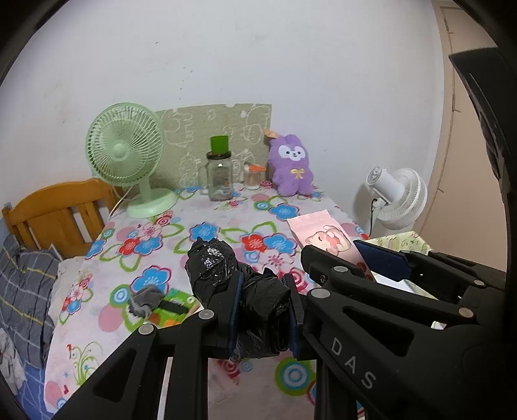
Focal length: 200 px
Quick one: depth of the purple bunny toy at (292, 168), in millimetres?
591
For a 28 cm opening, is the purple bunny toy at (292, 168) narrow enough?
yes
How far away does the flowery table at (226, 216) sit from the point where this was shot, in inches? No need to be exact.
20
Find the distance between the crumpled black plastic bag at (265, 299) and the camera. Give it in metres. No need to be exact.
0.09
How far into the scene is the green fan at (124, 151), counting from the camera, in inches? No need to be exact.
14
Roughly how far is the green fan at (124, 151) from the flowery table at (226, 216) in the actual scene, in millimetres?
307
